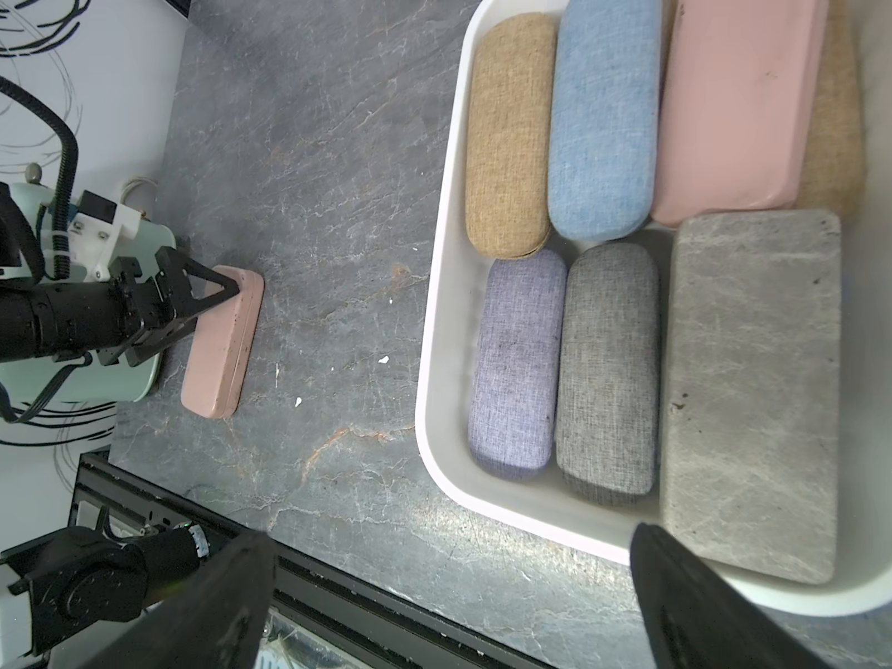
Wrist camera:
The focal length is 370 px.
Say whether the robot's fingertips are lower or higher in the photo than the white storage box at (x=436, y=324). Lower
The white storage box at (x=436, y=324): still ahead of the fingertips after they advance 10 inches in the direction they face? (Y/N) N
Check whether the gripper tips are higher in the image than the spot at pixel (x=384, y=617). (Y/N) Y
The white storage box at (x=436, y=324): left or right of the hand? Left
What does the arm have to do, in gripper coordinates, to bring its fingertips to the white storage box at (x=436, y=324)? 0.5 inches left; 1.0 inches down; 6.9 inches forward
